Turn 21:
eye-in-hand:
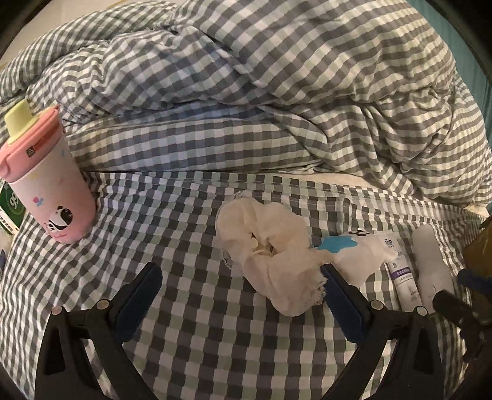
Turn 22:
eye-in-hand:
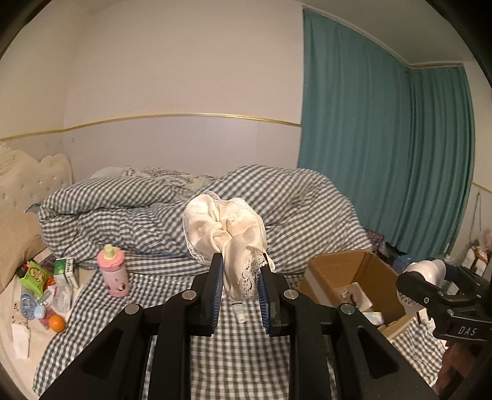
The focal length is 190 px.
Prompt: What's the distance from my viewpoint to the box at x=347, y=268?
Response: Roughly 0.493 meters

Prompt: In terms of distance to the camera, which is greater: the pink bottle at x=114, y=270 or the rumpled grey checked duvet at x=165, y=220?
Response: The rumpled grey checked duvet

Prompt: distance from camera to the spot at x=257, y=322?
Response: Roughly 0.425 meters

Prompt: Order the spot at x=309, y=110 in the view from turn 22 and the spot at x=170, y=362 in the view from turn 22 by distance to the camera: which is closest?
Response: The spot at x=170, y=362 in the view from turn 22

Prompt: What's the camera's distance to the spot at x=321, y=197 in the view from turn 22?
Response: Roughly 0.654 meters

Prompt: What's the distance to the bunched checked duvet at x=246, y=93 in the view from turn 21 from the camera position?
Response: Roughly 0.146 meters

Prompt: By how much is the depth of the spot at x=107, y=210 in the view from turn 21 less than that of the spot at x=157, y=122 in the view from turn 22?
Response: 0.994 meters

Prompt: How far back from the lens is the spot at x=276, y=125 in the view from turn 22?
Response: Roughly 1.284 meters

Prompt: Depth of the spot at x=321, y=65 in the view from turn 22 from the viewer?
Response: Roughly 1.134 meters

